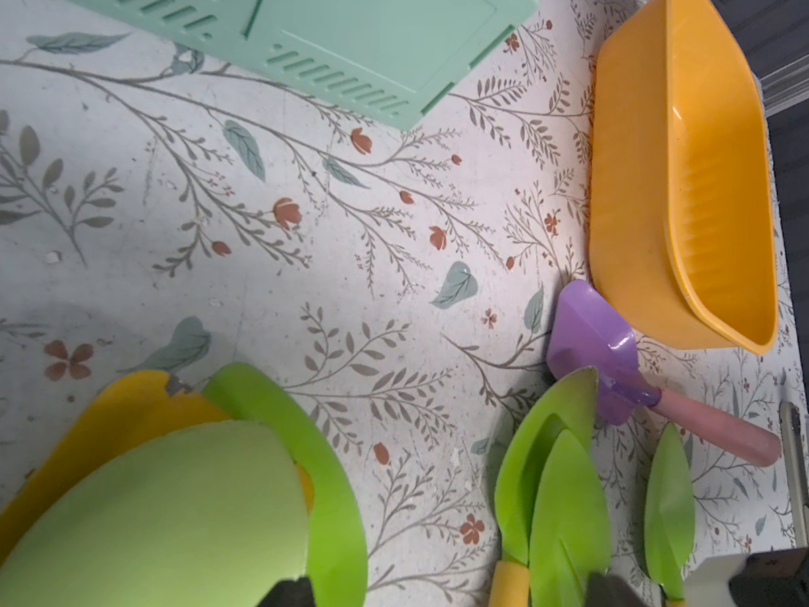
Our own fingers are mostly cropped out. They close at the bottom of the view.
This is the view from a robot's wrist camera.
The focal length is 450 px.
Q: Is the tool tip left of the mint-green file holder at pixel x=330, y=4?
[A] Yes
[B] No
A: B
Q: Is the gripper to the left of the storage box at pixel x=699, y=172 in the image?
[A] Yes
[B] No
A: A
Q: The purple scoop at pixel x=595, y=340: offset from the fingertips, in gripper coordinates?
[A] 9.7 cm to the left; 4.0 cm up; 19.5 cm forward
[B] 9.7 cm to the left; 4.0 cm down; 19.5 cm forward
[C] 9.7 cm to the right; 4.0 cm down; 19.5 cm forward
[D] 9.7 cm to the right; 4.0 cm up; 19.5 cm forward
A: C
